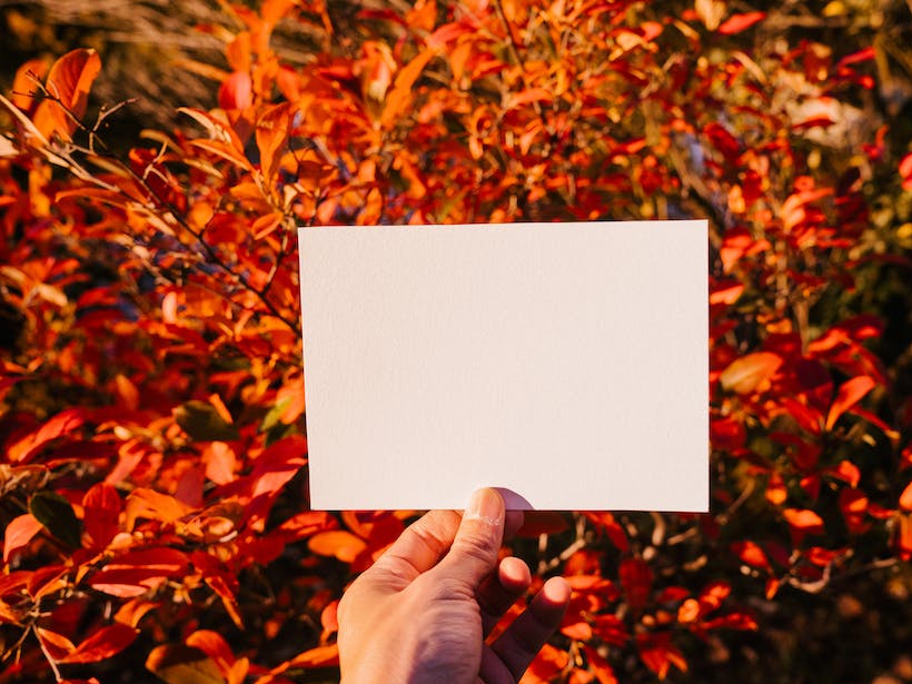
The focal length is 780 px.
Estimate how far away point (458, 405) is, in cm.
44.7
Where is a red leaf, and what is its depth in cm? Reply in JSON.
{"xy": [67, 92], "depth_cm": 42.0}
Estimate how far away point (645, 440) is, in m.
0.442
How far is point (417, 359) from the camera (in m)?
0.447
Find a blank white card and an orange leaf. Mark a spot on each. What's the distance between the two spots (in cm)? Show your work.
Blank white card: at (506, 364), depth ~ 44.2 cm
Orange leaf: at (139, 572), depth ~ 43.8 cm
Offset across the image ~ 23.7 cm
Depth offset = 44.2 - 43.8 = 0.4 cm
Distance = sqrt(offset across the image**2 + depth offset**2) = sqrt(23.7**2 + 0.4**2) = 23.7 cm
